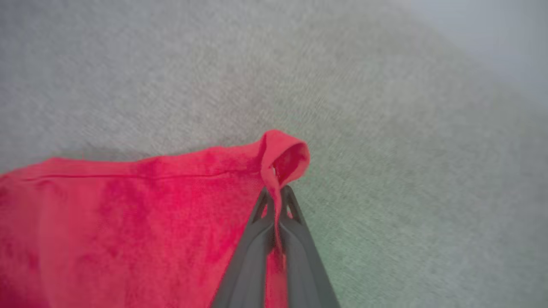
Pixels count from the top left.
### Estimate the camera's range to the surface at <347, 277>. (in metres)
The camera is 0.130 m from the surface at <347, 277>.

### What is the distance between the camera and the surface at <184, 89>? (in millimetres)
It's 139 mm away.

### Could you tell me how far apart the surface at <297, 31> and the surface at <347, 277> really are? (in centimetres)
I'd say 16.5 cm.

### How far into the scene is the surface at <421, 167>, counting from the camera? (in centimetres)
Its depth is about 13.9 cm.

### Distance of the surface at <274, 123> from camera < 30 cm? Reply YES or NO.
YES

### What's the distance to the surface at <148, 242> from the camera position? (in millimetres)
It's roughly 119 mm from the lens.

